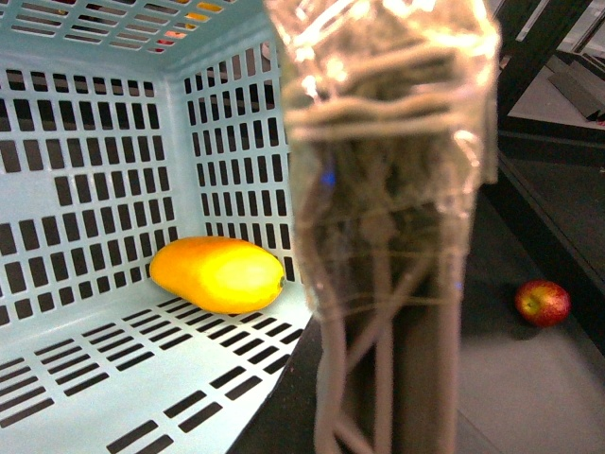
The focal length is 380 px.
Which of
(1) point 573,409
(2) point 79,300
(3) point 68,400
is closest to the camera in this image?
(3) point 68,400

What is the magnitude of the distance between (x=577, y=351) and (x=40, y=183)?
32.56 inches

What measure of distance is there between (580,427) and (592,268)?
1.086ft

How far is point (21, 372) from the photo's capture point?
25.1 cm

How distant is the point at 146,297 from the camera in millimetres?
333

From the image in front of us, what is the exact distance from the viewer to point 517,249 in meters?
0.827

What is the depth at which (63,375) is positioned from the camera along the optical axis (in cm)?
24.6

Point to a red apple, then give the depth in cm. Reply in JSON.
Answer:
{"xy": [541, 303], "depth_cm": 66.3}

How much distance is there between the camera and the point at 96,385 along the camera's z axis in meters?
0.237

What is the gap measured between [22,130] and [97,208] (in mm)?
74

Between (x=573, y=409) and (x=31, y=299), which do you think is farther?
(x=573, y=409)

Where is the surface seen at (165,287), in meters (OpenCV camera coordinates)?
(-0.116, 0.047, 0.320)

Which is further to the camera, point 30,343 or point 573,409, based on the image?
point 573,409

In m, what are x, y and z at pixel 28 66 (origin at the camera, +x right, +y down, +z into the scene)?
(-0.190, -0.115, 0.260)

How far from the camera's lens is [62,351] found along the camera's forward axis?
0.269 metres

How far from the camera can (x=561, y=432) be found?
0.542 metres

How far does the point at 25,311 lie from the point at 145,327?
0.088 metres

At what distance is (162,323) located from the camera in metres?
0.295
